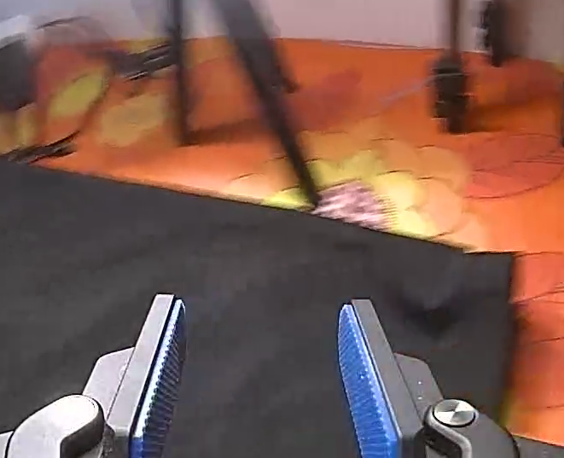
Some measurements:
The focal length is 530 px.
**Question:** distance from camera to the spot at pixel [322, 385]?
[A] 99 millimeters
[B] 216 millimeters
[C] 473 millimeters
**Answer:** B

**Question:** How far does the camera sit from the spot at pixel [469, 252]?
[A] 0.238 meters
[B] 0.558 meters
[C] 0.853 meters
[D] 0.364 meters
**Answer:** A

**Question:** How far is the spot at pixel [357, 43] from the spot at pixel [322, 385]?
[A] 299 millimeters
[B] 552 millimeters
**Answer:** A

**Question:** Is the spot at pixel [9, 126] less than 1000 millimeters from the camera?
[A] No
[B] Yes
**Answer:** B

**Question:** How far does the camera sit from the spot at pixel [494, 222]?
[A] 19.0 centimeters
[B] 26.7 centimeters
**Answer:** B

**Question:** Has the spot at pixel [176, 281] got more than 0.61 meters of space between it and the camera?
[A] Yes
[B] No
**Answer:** B

